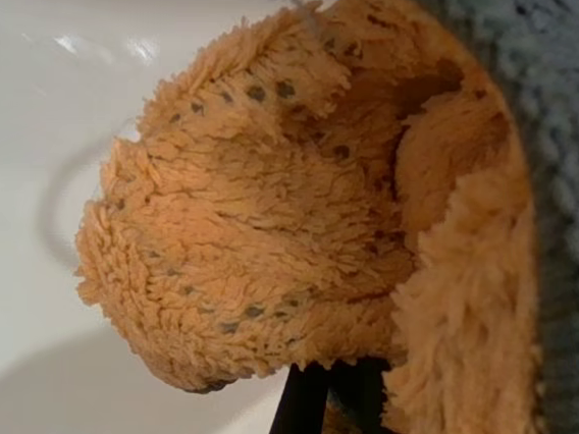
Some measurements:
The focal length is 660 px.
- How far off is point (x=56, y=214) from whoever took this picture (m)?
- Its depth is about 0.313 m.
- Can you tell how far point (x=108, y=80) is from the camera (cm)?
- About 32.3 cm.
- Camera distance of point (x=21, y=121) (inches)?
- 12.4 in from the camera.
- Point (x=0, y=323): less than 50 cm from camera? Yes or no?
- yes
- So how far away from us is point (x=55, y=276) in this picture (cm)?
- Around 31.0 cm.
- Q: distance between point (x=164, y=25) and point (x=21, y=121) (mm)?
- The distance is about 77 mm.
